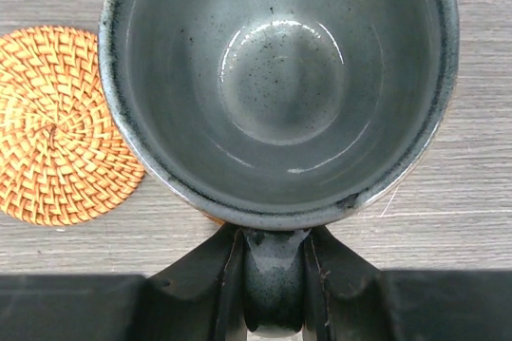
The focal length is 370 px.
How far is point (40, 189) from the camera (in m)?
0.185
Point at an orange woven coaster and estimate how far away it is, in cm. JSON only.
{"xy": [60, 166], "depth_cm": 18.5}
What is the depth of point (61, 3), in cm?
18.5
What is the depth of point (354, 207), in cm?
8.6
